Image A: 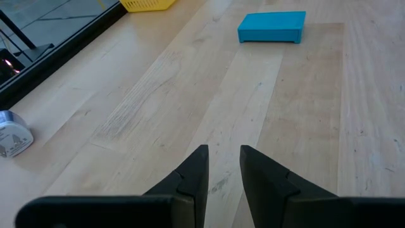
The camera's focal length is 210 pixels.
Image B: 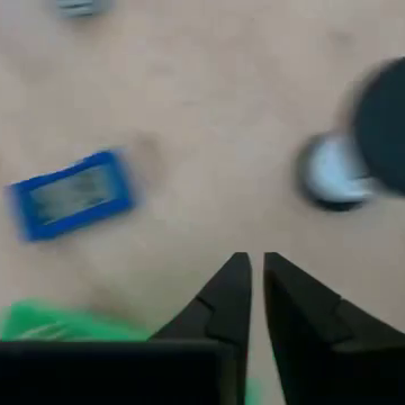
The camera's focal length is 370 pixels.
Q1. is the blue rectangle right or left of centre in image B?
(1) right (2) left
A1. 2

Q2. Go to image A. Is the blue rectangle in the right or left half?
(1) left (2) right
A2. 2

